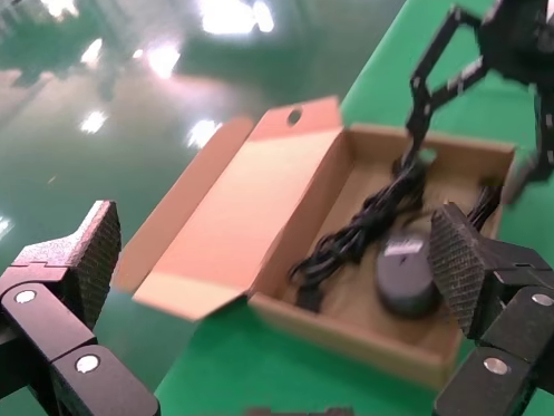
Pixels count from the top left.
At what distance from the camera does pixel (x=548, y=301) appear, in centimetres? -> approx. 10.9 centimetres
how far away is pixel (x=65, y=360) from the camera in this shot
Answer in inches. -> approx. 3.4 inches
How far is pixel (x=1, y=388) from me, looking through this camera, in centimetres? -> approx. 10.1 centimetres
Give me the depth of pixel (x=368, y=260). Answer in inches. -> approx. 20.0 inches
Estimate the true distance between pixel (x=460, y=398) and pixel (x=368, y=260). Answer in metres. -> approx. 0.433 metres
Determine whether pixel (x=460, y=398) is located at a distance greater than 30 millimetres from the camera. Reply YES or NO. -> YES
